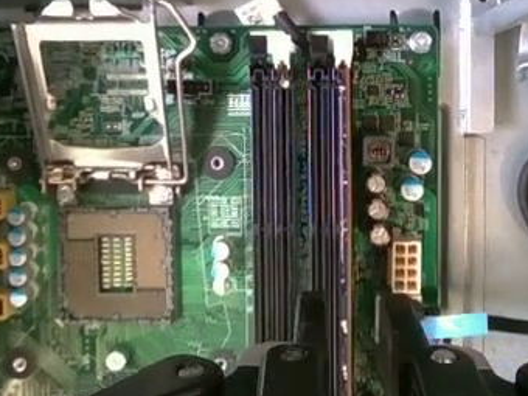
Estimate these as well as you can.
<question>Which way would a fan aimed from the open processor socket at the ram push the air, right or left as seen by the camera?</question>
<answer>right</answer>
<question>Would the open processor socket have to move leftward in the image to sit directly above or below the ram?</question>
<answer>no</answer>
